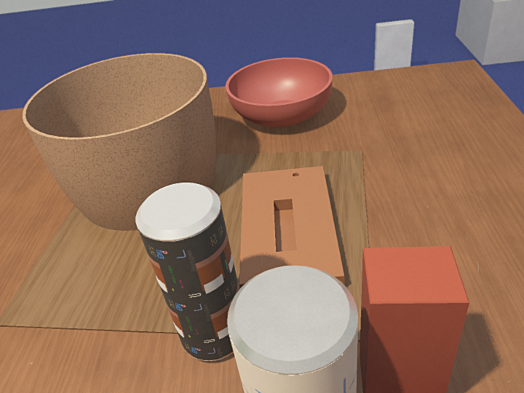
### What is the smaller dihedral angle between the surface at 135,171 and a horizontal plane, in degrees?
87

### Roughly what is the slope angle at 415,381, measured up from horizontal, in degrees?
90

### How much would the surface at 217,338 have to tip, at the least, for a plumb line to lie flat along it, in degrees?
0

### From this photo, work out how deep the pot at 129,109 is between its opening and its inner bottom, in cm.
11.5

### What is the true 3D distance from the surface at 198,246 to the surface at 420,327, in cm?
13.2

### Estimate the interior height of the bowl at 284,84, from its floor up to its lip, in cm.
4.7

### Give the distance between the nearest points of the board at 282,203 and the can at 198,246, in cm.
1.3

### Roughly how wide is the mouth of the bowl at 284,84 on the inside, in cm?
12.9

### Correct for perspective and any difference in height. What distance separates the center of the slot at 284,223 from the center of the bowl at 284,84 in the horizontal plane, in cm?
23.6

